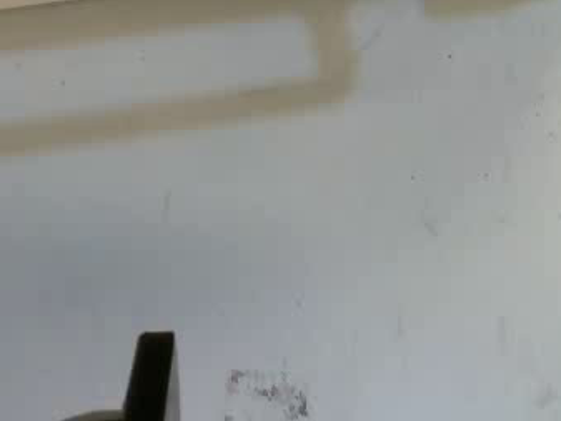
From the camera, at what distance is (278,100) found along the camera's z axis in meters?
0.458

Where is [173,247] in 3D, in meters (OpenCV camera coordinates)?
(-0.045, 0.016, 0.426)

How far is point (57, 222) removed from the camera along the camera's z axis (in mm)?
430

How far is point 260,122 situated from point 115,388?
0.135 meters

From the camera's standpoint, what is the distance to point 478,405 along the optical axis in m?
0.402

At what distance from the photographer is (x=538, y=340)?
41.4 centimetres

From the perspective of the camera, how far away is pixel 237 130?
0.451 meters

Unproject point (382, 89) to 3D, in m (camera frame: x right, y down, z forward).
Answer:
(0.046, -0.056, 0.461)

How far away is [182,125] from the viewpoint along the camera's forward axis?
45.1 cm

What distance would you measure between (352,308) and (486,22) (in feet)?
0.516

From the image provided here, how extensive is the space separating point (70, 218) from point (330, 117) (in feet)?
0.408

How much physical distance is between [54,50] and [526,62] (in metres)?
0.218

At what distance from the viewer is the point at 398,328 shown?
413 millimetres

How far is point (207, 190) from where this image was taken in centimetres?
43.8

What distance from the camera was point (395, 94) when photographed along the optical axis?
0.460 metres

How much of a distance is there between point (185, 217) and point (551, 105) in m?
0.171

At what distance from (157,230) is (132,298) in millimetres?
32

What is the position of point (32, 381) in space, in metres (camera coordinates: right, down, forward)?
(-0.099, 0.069, 0.400)
